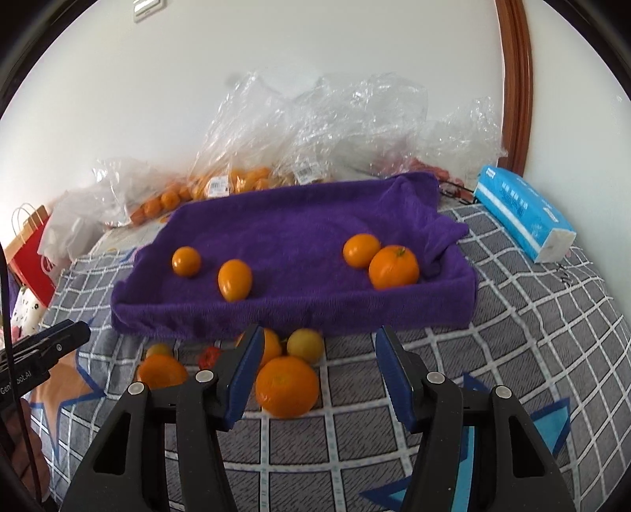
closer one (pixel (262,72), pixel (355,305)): Pixel (355,305).
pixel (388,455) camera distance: 4.3 inches.
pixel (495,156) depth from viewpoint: 14.3 inches.
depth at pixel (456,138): 13.8 inches.
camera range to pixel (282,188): 12.5 inches.
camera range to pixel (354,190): 12.5 inches.
